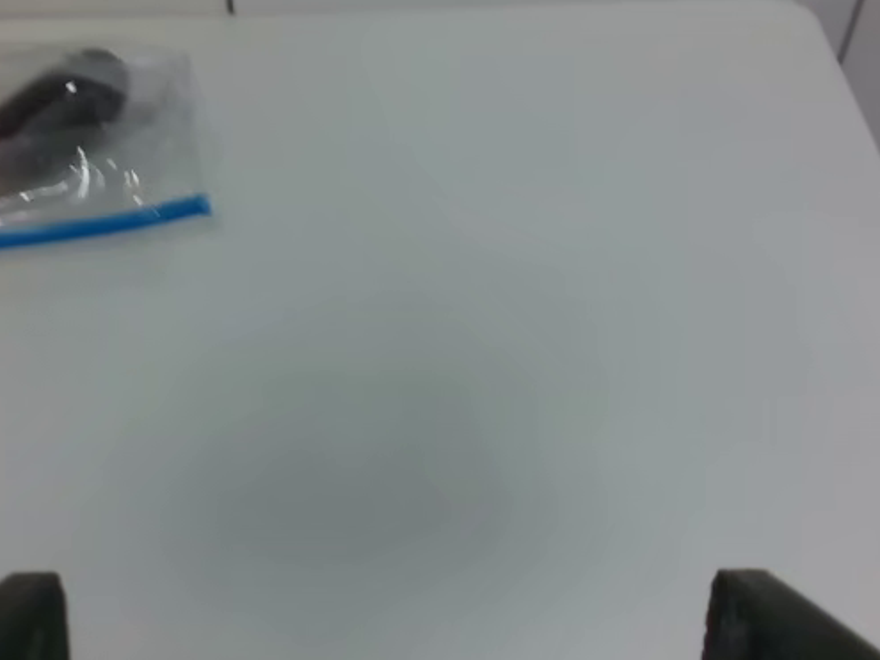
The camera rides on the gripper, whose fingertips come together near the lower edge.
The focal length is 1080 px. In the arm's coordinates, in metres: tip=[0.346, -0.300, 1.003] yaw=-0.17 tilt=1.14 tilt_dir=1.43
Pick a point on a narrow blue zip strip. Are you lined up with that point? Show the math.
Narrow blue zip strip: at (191, 207)
Going straight down, the gripper lands: below the picture
Error right in the picture ~ -0.076 m
Error up in the picture ~ 0.343 m
Picture right, in the arm's axes = (cos(yaw), sin(yaw)) = (cos(-0.17), sin(-0.17)) = (0.986, -0.169)
Picture up, in the arm's axes = (-sin(yaw), cos(yaw)) = (0.169, 0.986)
Move = error right * picture right + error up * picture up = -0.076 * (0.986, -0.169) + 0.343 * (0.169, 0.986) = (-0.017, 0.351) m
Target = tip + move = (0.346, -0.300) + (-0.017, 0.351) = (0.329, 0.051) m
Distance to move = sqrt((-0.017)**2 + 0.351**2) = 0.351 m
Lined up (within 0.02 m)? 0.351 >= 0.02, so no
